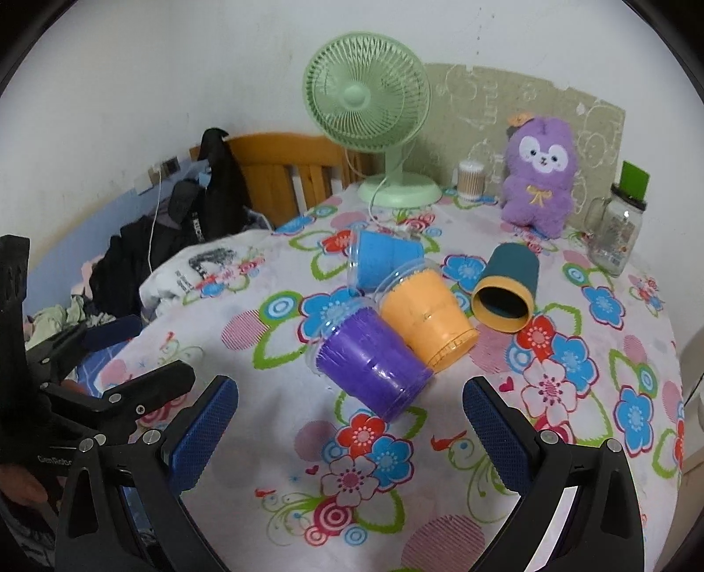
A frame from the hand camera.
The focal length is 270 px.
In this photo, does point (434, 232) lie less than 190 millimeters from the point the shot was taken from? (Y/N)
N

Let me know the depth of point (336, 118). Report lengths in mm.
372 millimeters

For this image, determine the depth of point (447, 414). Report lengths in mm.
199 millimeters

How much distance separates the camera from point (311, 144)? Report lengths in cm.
63.9 centimeters

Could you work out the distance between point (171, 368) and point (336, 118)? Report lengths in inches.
16.9 inches

